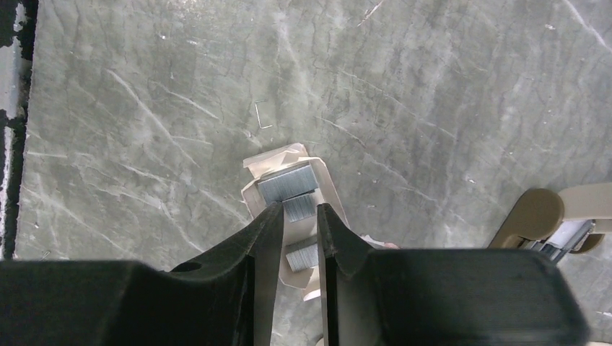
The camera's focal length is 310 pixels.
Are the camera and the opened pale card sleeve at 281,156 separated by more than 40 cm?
no
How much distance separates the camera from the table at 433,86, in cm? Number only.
14.3
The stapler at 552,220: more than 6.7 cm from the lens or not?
yes
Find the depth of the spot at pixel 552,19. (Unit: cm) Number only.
13.6
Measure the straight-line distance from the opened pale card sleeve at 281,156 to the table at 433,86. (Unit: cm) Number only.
7.7
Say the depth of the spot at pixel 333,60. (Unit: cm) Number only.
13.7
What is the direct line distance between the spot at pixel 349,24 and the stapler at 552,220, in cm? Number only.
12.8
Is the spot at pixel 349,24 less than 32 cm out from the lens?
yes
